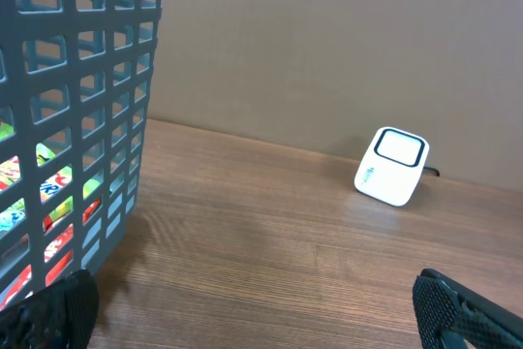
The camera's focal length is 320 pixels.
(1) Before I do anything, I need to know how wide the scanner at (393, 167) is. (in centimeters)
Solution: 9 cm
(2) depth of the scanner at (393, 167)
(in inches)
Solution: 19 in
